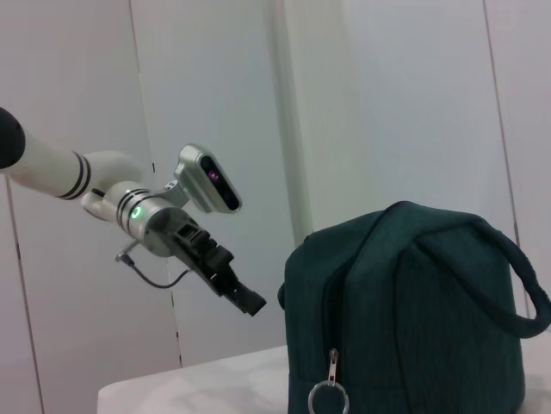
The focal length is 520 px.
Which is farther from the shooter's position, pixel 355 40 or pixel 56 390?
pixel 56 390

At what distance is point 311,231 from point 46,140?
747 millimetres

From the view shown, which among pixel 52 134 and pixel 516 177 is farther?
pixel 52 134

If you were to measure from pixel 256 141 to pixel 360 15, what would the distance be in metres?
0.503

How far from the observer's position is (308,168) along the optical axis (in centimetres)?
134.2

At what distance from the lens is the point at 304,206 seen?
4.598ft

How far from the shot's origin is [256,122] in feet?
4.590

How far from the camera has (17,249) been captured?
140.3 centimetres

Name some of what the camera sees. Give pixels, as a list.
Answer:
- bag [405, 310]

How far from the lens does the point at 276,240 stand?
1417 mm

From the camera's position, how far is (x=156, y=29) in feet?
4.605

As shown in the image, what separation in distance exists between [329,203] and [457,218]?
80.1 cm

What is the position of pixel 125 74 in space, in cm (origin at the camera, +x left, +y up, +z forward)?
(42.2, 36.1, 141.7)

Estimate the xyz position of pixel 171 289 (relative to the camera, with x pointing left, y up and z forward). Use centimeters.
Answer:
(30.2, -22.3, 144.0)

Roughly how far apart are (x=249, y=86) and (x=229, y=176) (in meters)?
0.245

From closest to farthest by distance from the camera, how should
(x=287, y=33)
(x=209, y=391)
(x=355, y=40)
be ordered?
(x=209, y=391) → (x=355, y=40) → (x=287, y=33)

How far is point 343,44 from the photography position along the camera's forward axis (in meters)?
1.061

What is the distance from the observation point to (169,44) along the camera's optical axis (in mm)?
1403
